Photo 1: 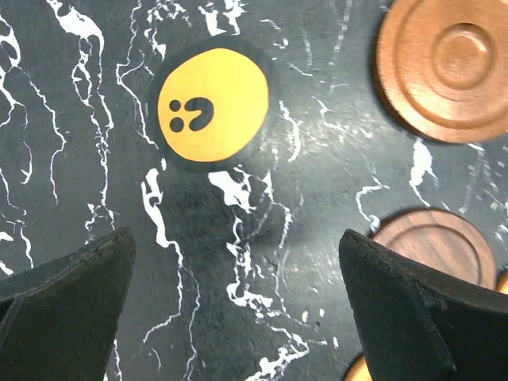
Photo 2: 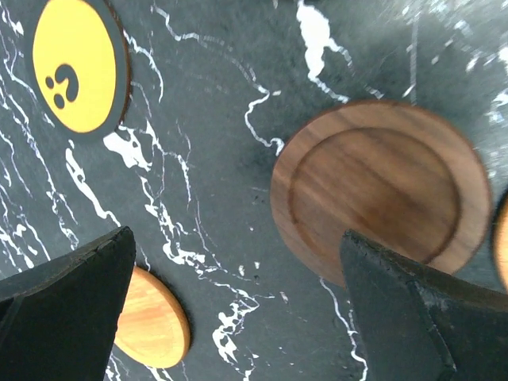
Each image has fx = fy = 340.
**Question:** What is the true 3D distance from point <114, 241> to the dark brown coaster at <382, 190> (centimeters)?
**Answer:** 10.9

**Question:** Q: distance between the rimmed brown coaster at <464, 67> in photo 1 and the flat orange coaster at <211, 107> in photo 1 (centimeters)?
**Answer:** 16.2

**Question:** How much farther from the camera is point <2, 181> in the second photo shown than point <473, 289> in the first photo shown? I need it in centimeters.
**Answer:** 18.6

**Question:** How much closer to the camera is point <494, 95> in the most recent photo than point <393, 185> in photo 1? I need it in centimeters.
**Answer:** 10.5

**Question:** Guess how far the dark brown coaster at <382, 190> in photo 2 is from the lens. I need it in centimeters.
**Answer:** 14.7

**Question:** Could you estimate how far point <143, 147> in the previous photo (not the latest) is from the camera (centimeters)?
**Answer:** 22.2

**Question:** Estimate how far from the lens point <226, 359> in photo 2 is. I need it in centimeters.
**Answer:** 23.4

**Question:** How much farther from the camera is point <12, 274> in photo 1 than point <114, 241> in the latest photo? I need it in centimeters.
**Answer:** 10.2

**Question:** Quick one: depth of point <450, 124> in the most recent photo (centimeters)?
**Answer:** 13.1

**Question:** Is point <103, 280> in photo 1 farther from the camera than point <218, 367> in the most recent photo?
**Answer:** No

